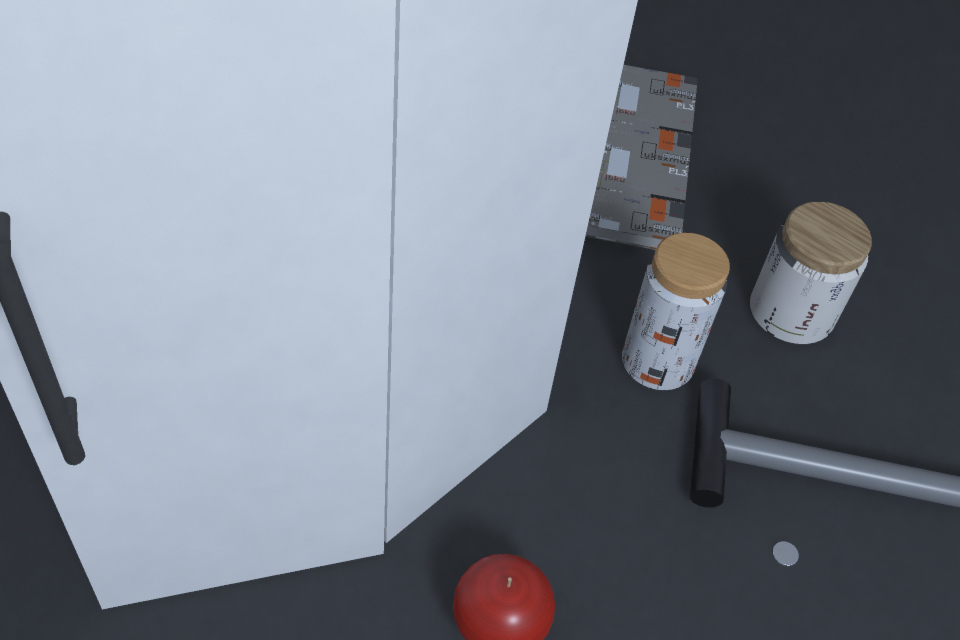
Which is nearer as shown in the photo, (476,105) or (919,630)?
(476,105)

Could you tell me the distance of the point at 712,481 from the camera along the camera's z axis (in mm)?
902

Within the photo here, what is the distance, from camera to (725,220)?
43.98 inches

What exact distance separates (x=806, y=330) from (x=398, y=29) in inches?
24.37

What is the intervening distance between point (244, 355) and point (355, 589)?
0.288 m

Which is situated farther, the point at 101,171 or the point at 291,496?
the point at 291,496

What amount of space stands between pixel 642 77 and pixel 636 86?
0.017m

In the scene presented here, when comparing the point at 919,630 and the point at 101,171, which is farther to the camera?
the point at 919,630

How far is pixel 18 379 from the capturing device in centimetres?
60.0

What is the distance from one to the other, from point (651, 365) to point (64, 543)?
48.4 cm

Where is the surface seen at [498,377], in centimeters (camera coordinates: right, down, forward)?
(1.4, 4.2, 83.5)

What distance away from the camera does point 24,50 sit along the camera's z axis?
1.460 feet

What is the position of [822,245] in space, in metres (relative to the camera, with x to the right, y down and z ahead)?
(0.286, -0.062, 0.952)

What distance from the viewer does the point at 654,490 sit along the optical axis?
92.4cm

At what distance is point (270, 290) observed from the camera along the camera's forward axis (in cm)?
59.4

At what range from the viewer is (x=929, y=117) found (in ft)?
4.055

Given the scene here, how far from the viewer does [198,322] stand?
0.600 metres
